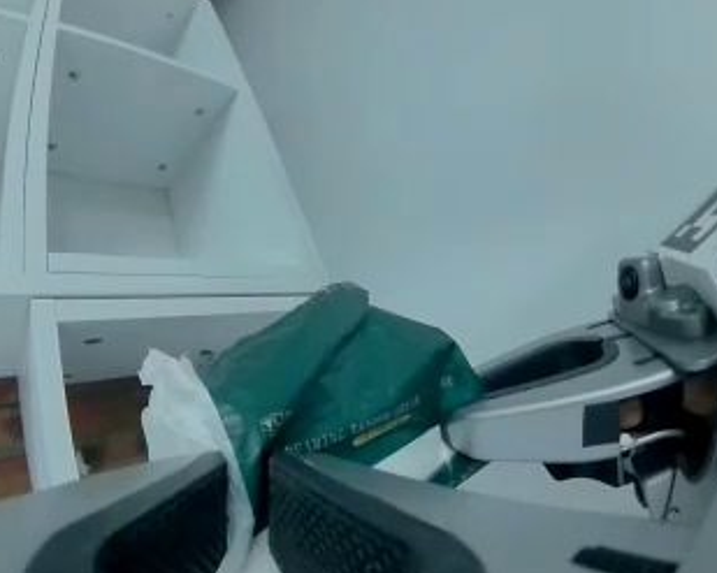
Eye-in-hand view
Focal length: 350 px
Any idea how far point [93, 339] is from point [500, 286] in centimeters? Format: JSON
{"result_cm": 57.9}
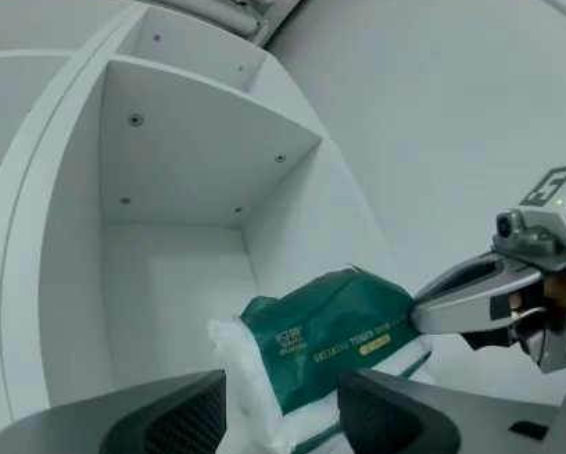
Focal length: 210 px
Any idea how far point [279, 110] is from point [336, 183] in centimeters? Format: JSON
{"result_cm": 11.3}
